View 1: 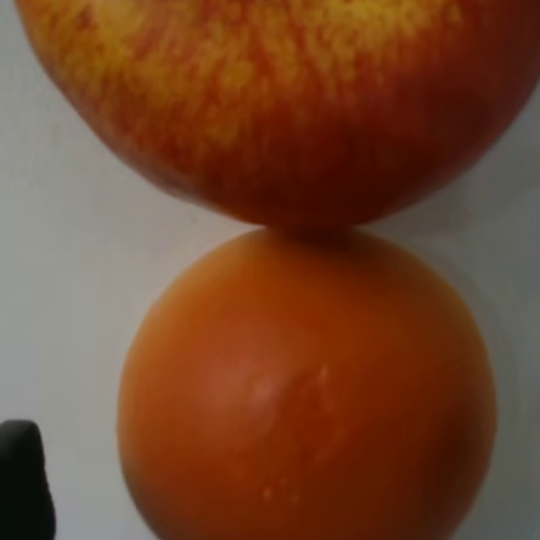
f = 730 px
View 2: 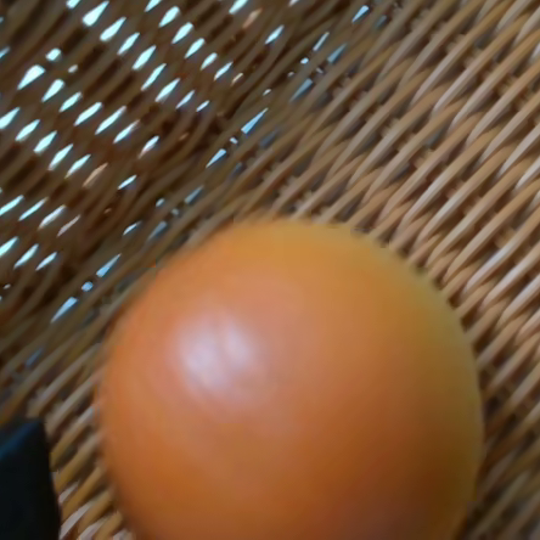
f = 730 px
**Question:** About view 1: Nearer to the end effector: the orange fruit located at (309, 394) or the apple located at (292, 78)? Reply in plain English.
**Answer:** My pick is the orange fruit.

